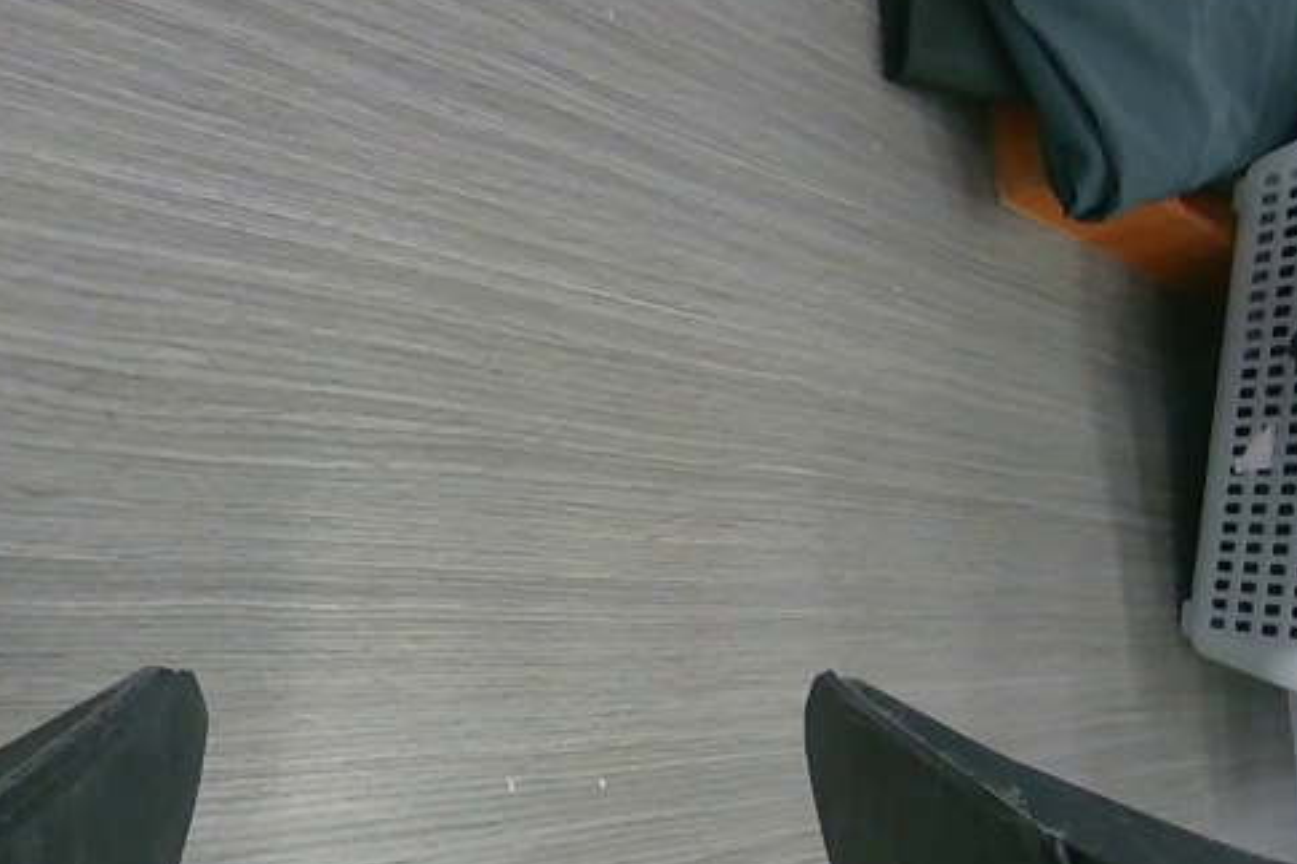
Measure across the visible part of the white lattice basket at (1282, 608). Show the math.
Actual size ≈ 28.4 cm
Edge pixels: (1282, 151), (1282, 686)
Size in pixels = 686 - 151 = 535 px
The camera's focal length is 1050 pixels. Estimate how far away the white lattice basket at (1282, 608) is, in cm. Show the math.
Depth = focal length × actual size / size in pixels = 1050 × 28.4 / 535 = 55.7 cm
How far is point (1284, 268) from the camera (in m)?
0.545
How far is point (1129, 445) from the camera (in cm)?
57.8
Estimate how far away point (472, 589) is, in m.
0.302
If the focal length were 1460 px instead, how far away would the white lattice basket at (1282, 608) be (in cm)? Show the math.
Depth = focal length × actual size / size in pixels = 1460 × 28.4 / 535 = 77.5 cm
